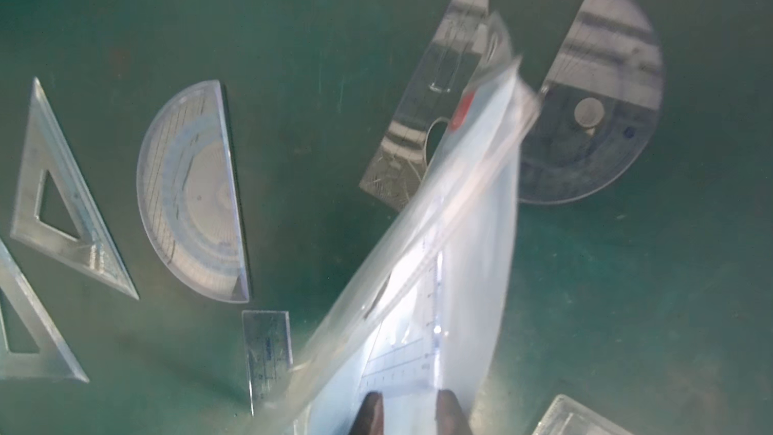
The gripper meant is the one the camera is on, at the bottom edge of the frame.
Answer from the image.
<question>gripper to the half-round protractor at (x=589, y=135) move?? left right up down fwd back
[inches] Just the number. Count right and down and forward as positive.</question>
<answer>(+3.1, -2.0, +3.4)</answer>
